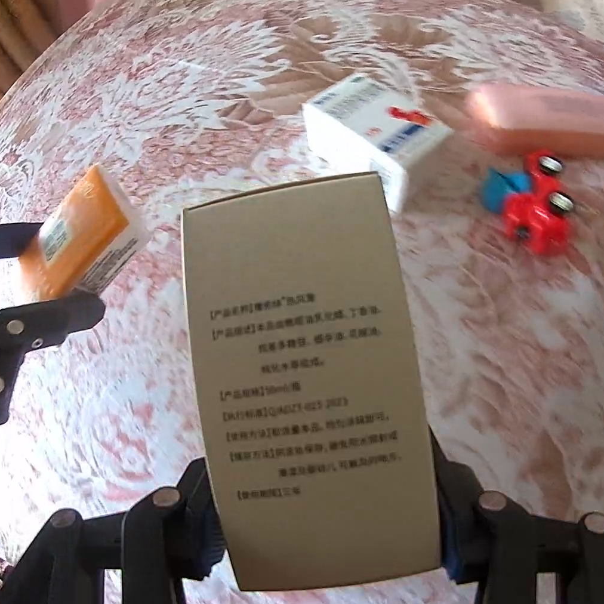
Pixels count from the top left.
Operator: Find the true width of the beige box at (297, 309). (Unit: metres) Round it. Answer in JSON.
Robot: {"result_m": 0.05}
Operator: Which is further into the scene, the pink case or the beige box at (297, 309)? Answer in JSON.
Robot: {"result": "pink case"}
